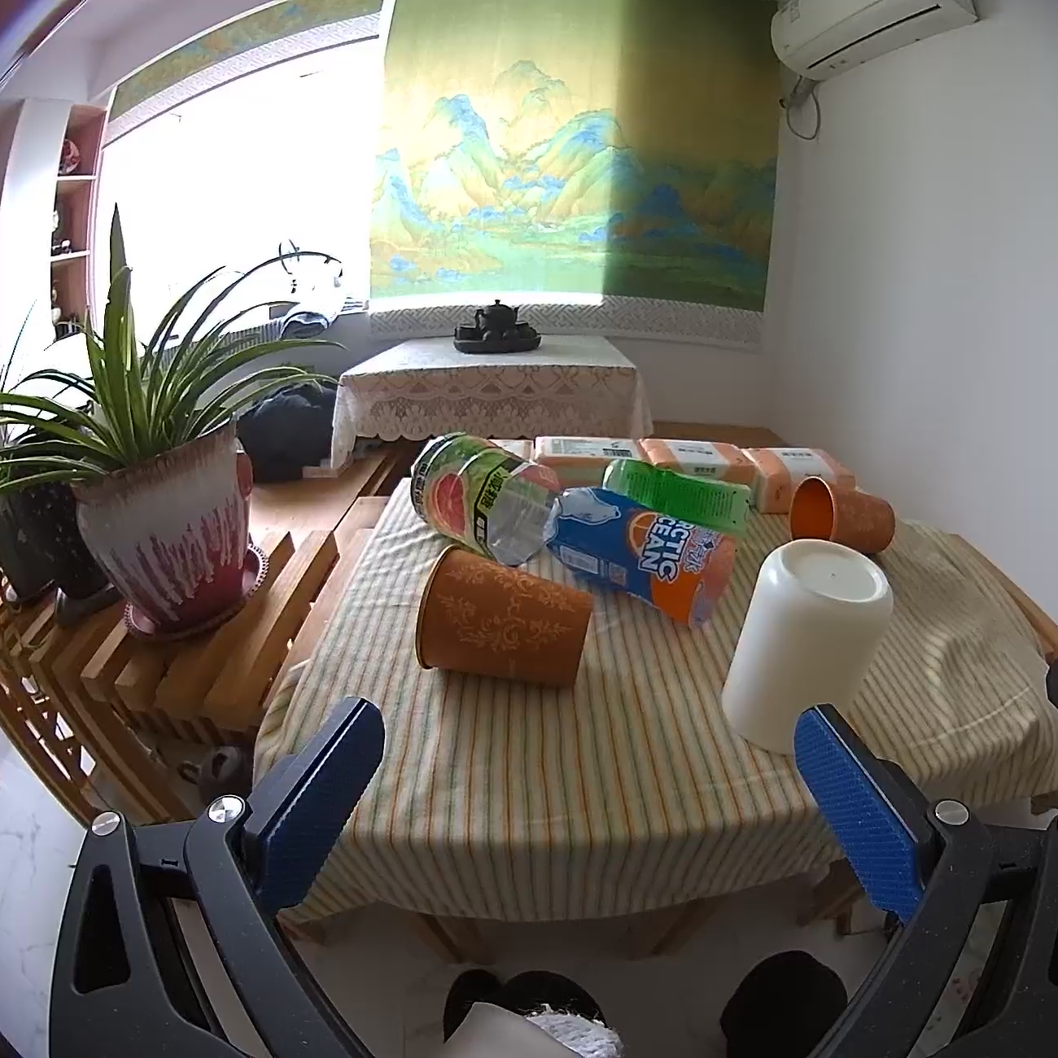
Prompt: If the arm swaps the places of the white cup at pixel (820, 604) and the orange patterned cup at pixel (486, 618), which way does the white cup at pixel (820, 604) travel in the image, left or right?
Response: left

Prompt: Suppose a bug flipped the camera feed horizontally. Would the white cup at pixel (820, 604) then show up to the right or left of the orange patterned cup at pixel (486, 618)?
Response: left

